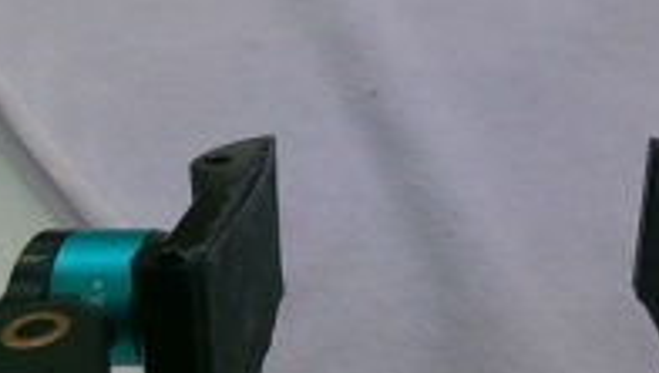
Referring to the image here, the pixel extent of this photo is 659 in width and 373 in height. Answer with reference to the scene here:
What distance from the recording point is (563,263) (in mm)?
191

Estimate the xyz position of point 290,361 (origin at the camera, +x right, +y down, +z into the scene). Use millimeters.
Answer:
(-9, 43, 182)

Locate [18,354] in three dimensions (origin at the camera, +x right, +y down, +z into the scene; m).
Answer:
(-0.027, 0.015, 0.068)

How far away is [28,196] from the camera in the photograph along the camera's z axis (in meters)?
0.218

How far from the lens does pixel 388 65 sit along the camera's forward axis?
0.784 ft

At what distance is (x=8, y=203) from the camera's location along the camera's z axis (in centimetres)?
21.7

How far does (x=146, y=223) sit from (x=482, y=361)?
0.325 ft

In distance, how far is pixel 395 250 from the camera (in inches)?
7.79

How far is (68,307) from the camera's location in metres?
0.075

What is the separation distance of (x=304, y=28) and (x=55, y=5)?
0.091 metres

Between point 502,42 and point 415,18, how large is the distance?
0.032 meters

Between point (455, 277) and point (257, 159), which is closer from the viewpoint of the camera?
point (257, 159)

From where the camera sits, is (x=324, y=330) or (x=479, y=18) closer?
(x=324, y=330)

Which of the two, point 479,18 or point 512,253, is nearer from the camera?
point 512,253

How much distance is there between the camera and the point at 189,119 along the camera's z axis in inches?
9.10

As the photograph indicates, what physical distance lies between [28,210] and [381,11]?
0.426ft

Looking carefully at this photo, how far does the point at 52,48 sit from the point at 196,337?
0.205m

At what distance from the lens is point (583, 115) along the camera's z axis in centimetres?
22.0

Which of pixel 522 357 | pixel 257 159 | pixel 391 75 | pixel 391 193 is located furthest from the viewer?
pixel 391 75

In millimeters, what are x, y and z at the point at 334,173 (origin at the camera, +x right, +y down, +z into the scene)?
(2, -4, 215)

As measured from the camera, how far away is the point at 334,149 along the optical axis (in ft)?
0.722

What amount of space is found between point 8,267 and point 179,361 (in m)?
0.146

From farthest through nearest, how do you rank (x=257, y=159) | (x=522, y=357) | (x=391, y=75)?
(x=391, y=75) > (x=522, y=357) > (x=257, y=159)
